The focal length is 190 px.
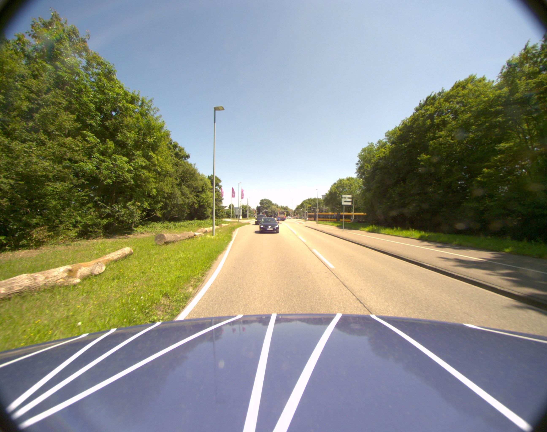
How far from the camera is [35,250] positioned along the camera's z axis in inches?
319

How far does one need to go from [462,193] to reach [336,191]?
5909 cm

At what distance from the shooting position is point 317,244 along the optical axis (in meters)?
11.7

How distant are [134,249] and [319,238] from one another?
12.1 meters

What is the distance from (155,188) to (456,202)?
89.0ft

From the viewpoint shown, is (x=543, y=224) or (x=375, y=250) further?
(x=543, y=224)

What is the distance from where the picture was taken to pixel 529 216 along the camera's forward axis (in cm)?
1262

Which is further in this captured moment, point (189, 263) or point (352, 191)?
point (352, 191)

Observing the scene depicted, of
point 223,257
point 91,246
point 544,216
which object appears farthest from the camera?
point 544,216

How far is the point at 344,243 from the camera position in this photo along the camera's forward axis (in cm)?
1324

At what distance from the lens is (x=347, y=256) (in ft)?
27.9

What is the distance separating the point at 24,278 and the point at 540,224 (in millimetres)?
23789

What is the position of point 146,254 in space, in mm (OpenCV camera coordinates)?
(-5005, 1438, 7538)

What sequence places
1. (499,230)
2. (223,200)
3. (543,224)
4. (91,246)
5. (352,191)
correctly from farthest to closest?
(352,191) > (223,200) > (499,230) > (543,224) > (91,246)

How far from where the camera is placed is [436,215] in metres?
21.2

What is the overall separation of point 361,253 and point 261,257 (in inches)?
205

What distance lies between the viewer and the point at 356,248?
440 inches

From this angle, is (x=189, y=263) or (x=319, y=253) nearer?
(x=189, y=263)

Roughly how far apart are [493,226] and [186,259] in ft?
77.0

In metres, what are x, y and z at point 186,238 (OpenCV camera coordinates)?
(-5.12, 1.15, 11.12)

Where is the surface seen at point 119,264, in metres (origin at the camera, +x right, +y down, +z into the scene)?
(-4.82, 1.43, 5.97)

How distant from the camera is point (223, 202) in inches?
1433

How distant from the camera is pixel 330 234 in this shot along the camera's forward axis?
1954 cm
